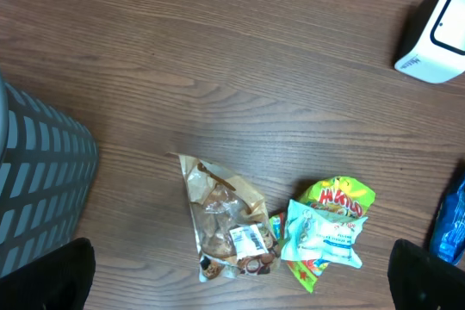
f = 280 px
**Question:** Compute the distance between the fingertips and the grey slatted bin @ (28, 149). (Unit: inches)
**Answer:** approx. 7.3 in

